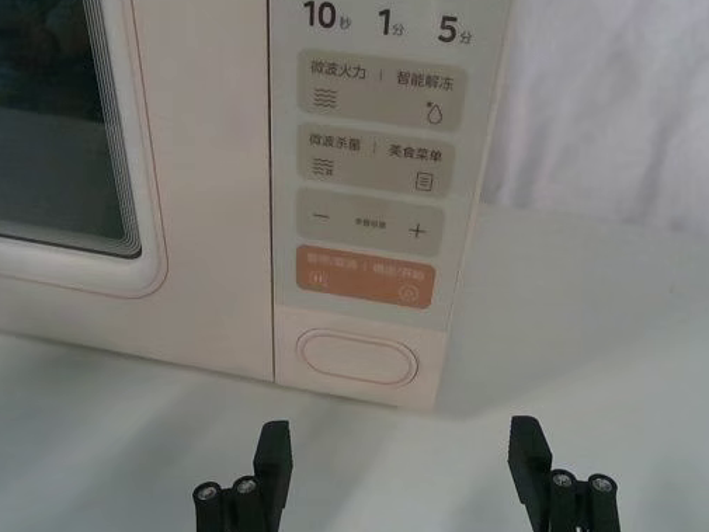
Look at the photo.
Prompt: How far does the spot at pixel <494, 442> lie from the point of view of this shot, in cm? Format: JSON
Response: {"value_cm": 27.8}

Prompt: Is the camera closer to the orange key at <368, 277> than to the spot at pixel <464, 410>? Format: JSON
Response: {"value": true}

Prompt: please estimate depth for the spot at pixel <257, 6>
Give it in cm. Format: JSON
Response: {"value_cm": 18.6}

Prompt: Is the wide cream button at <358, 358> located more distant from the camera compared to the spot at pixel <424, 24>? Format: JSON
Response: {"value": true}

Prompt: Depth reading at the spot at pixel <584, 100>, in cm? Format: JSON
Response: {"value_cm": 50.7}

